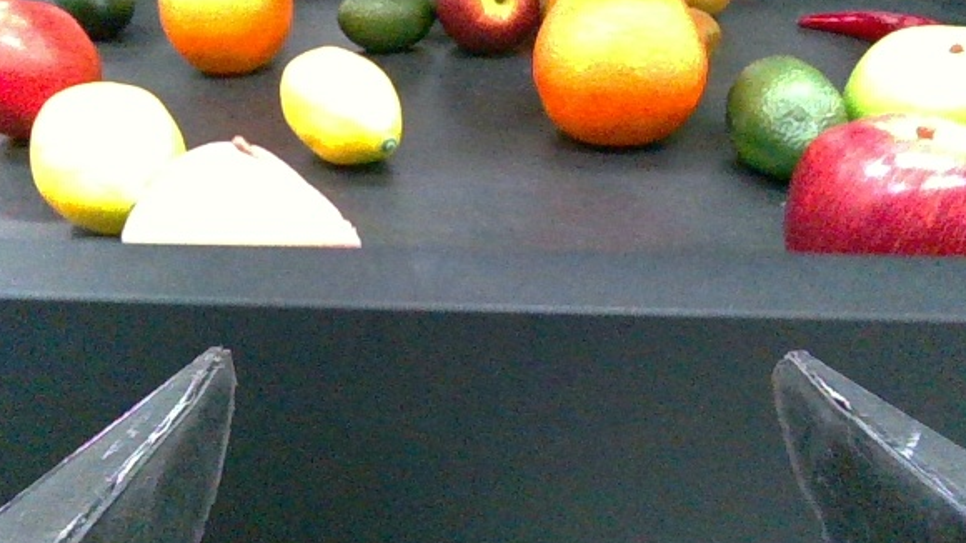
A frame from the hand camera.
### Of the red fruit at pixel <5, 67> and the rounder yellow fruit at pixel <105, 152>, which do my fingertips lie closer to?
[a] the red fruit
[b] the rounder yellow fruit
b

### Work out how far the gripper fingertips are from the lemon.
[a] 108.0 cm
[b] 26.4 cm
[c] 67.5 cm
[d] 42.2 cm
b

